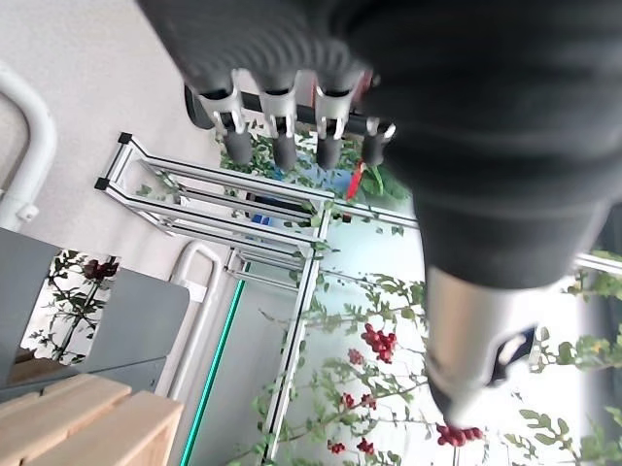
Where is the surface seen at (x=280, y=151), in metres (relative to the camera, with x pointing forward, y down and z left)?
(0.177, -0.058, 0.022)

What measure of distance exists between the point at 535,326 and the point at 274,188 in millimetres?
984

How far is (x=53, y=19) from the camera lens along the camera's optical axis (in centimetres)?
60.2

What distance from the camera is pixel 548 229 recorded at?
0.201 ft

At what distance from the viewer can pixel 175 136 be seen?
114.5 cm

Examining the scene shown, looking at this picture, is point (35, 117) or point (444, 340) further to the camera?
point (35, 117)

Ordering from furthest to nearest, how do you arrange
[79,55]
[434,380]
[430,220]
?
[79,55]
[434,380]
[430,220]

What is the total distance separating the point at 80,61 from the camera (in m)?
0.687

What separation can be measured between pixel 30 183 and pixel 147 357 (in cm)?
40.9

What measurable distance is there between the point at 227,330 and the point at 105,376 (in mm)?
1578

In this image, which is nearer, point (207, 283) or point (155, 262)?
point (155, 262)

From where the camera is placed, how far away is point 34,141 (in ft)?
1.946

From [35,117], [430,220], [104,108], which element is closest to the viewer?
[430,220]

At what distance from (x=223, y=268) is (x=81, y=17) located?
4.297ft

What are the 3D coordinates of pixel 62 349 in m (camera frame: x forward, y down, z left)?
(0.345, 0.112, 0.287)

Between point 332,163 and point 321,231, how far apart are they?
740 millimetres

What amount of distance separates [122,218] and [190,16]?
103.7 cm

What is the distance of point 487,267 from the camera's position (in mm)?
70

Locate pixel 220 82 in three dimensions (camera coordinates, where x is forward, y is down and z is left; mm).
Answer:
(98, -54, 31)

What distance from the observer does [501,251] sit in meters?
0.067

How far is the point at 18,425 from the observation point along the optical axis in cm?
25.8

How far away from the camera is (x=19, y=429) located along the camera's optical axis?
25.5 cm

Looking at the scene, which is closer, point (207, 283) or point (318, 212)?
point (318, 212)
